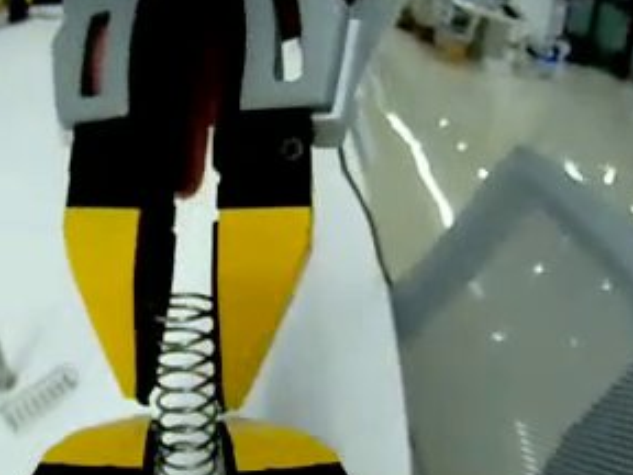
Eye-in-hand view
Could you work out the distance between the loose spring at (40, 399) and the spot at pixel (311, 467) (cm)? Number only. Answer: 21.9
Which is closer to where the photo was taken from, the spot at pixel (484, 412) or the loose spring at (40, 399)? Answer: loose spring at (40, 399)
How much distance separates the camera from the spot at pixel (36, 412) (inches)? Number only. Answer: 8.7
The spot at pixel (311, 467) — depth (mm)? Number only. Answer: 87
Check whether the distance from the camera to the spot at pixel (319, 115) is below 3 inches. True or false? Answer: False.
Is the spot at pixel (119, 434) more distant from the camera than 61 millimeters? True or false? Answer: True.
